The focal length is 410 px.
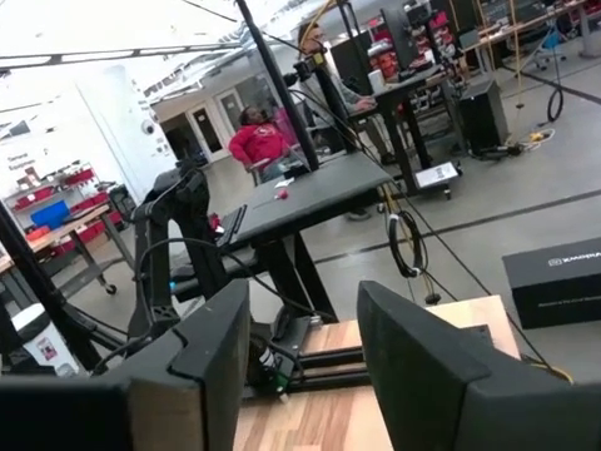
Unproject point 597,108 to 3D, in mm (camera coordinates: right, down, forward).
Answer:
(2542, -1006, 3694)

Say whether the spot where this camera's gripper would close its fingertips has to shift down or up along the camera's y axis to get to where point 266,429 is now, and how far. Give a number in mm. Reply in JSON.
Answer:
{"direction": "down", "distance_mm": 305}

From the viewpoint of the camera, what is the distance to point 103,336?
77.3cm

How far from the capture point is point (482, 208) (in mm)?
2901

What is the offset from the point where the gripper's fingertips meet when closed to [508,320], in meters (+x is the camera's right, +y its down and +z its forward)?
(0.324, 0.130, 0.554)

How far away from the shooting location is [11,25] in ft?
11.174

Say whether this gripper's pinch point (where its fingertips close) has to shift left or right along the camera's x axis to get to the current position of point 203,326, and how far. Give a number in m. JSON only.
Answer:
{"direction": "left", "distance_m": 0.020}

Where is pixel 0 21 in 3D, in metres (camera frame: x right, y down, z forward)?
(-2.652, -1.802, 3.345)

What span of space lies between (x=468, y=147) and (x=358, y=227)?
1.310m

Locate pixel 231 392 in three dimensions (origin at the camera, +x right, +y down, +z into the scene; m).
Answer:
(-0.014, 0.033, 0.080)

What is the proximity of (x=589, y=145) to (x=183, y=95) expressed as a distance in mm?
4054

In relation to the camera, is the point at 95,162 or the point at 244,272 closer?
the point at 244,272

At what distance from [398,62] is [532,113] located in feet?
6.430

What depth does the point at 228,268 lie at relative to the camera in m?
1.227

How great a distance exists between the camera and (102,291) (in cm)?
425.7

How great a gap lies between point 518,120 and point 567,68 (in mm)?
1600

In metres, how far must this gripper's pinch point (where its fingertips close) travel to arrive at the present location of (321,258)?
3.052

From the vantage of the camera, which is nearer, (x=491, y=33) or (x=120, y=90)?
(x=120, y=90)

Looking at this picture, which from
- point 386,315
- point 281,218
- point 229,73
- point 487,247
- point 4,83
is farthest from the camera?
point 229,73

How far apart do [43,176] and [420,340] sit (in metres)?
5.208

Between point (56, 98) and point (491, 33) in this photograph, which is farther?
point (491, 33)

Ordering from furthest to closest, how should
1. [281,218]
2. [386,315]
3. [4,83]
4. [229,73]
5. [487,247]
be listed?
[229,73], [4,83], [487,247], [281,218], [386,315]

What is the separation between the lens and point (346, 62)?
3.893 meters

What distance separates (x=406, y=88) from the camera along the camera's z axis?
3.057 metres

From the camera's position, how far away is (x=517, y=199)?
2.818 m

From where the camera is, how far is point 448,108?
377.3 cm

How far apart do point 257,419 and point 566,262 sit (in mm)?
1578
